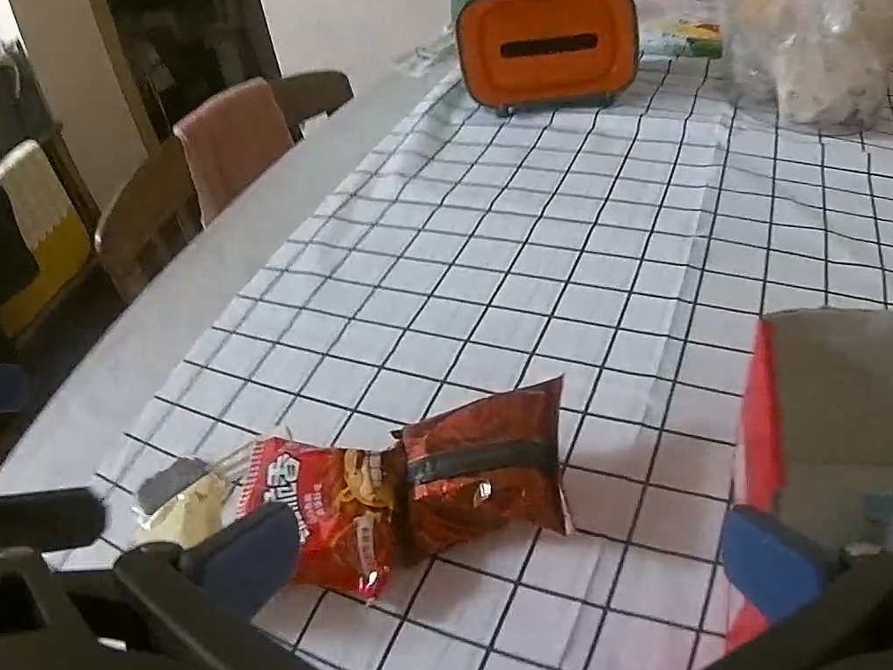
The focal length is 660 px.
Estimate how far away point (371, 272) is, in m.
0.516
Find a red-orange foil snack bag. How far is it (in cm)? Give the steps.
Position in the image: (480, 466)
Edge pixels: (406, 479), (557, 456)
Apparent span = sqrt((557 - 406)**2 + (479 - 456)**2) = 153 px
Physical span ~ 7.9 cm
Depth = focal length * physical span / apparent span = 660 * 7.9 / 153 = 34.1 cm
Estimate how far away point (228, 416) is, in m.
0.424
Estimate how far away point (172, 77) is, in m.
3.033
